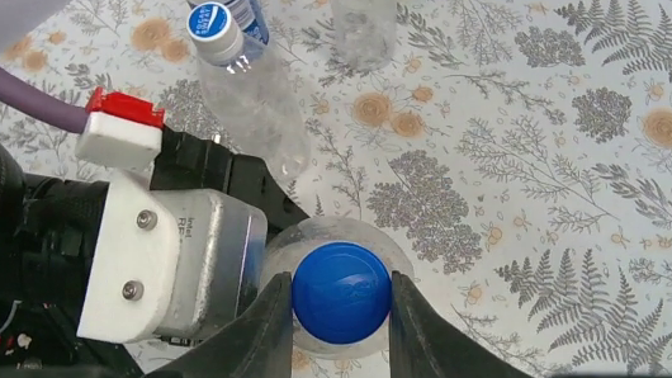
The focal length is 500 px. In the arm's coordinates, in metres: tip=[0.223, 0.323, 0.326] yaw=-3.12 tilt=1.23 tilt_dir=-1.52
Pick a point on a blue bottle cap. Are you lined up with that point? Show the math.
Blue bottle cap: pixel (341, 280)
Going straight down, the gripper lands at: (344, 286)
Error right in the picture ≈ 0.000 m
Error up in the picture ≈ -0.001 m
Picture right, in the arm's axes = (cos(yaw), sin(yaw)) = (cos(-3.12), sin(-3.12)) = (-1.000, -0.022)
Picture up, in the arm's axes = (-sin(yaw), cos(yaw)) = (0.022, -1.000)
Move = error right × picture right + error up × picture up = 0.000 × (-1.000, -0.022) + (-0.001) × (0.022, -1.000) = (0.000, 0.001) m
Goal = tip + move = (0.223, 0.323) + (0.000, 0.001) = (0.223, 0.324) m
Length of the move = √(0.000² + 0.001²) = 0.001 m
Lined up (within 0.02 m)? 0.001 < 0.02, so yes
